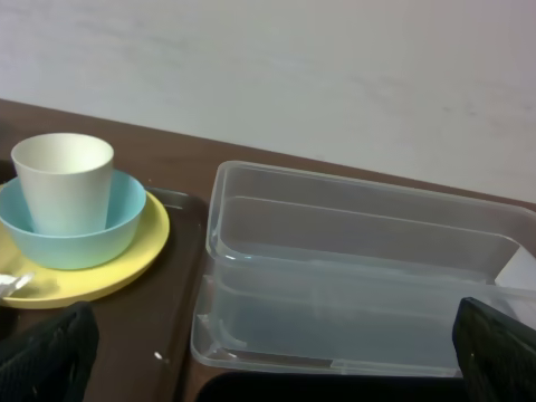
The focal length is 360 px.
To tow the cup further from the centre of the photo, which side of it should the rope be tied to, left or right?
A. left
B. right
A

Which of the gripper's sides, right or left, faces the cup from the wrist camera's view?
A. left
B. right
A

